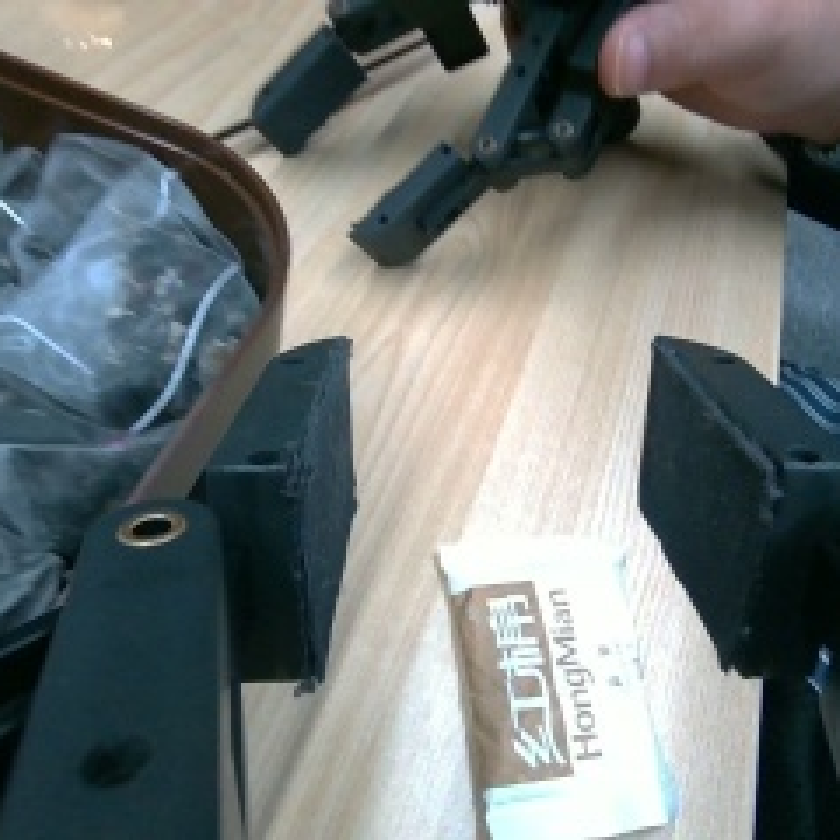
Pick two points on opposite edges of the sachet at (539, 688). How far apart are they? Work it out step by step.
True size ≈ 4.1 cm
Opposite edges: (465, 701), (638, 671)
Size in pixels = √((638 − 465)² + (701 − 671)²) = 176 px
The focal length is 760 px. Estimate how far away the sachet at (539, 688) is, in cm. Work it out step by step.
Depth = focal length × true size / size in pixels = 760 × 4.1 / 176 = 17.7 cm
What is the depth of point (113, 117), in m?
0.162
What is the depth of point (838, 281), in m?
1.427
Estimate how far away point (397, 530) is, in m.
0.190
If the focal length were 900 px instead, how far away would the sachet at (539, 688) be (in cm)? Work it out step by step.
Depth = focal length × true size / size in pixels = 900 × 4.1 / 176 = 21.0 cm
